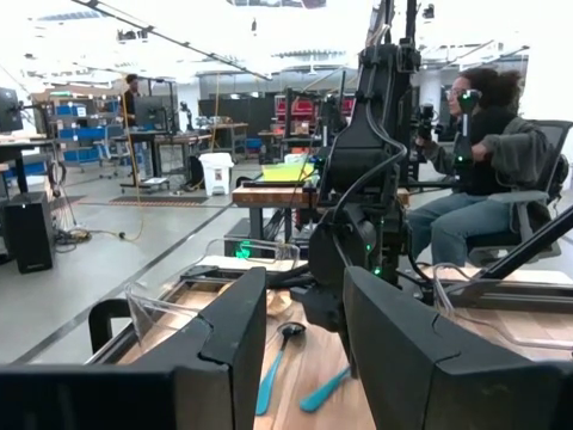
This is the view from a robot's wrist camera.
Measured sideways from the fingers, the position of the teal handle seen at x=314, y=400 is 36 millimeters to the right.
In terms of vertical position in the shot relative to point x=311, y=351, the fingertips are further up.
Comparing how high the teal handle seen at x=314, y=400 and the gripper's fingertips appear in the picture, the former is lower.
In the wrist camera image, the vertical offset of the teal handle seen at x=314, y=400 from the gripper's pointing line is 294 millimeters down.
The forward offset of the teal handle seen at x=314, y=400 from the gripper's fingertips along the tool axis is 249 millimeters.
